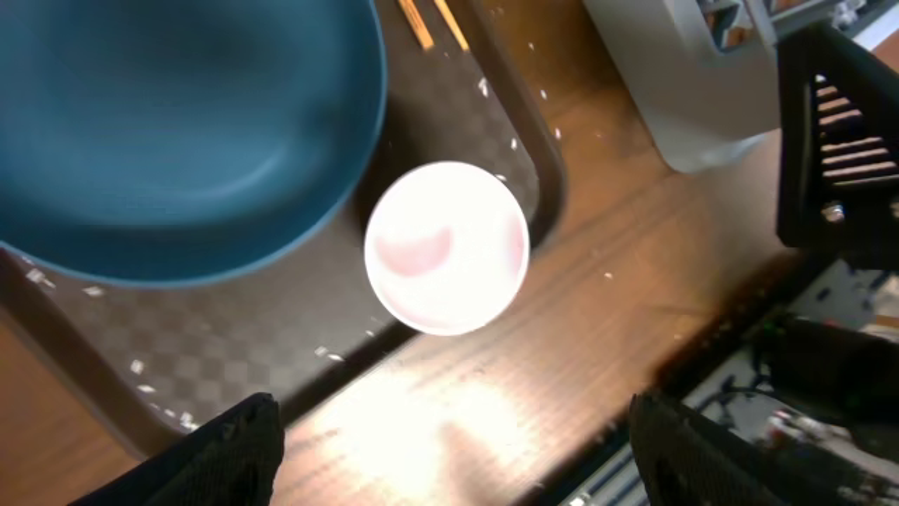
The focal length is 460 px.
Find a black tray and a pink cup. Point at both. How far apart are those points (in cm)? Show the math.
Black tray: at (163, 352), depth ~ 25.1 cm
Pink cup: at (447, 241), depth ~ 23.6 cm
Difference in the image plane ~ 16.9 cm
Depth difference = 25.1 - 23.6 = 1.5 cm
Distance = sqrt(difference in the image plane**2 + depth difference**2) = sqrt(16.9**2 + 1.5**2) = 17.0 cm
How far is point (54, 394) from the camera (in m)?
0.240
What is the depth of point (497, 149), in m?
0.296
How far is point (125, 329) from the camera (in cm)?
24.4
